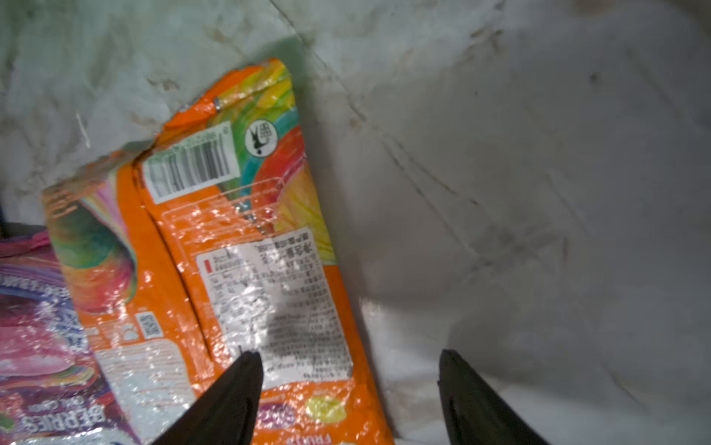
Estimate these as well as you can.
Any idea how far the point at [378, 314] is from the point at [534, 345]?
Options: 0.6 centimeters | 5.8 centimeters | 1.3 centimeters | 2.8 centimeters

5.8 centimeters

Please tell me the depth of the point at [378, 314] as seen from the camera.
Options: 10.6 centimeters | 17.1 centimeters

10.6 centimeters

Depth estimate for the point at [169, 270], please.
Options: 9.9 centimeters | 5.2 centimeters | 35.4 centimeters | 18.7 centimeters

9.9 centimeters

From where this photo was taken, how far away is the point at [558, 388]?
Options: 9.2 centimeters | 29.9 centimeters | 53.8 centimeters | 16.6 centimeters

9.2 centimeters

